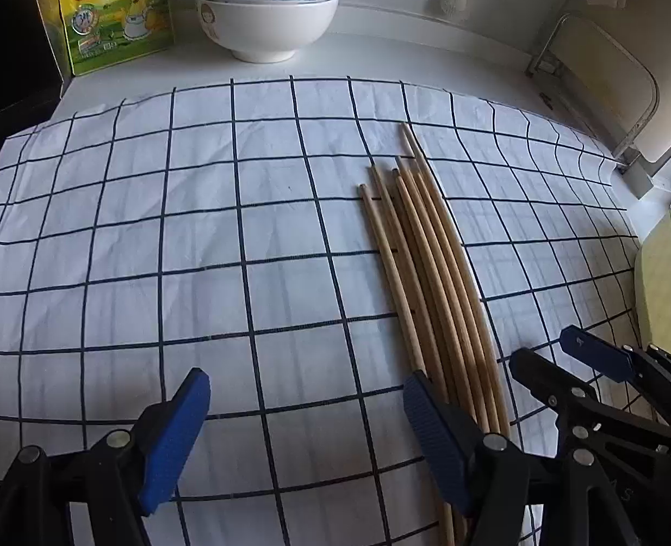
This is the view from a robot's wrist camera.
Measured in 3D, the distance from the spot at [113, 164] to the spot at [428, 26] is 42.1 cm.
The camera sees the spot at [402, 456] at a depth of 14.4 cm.
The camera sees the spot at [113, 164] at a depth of 18.8 cm.
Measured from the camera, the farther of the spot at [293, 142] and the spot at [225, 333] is the spot at [293, 142].
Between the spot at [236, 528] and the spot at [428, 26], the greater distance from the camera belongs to the spot at [428, 26].
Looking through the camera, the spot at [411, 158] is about 23.9 cm away.
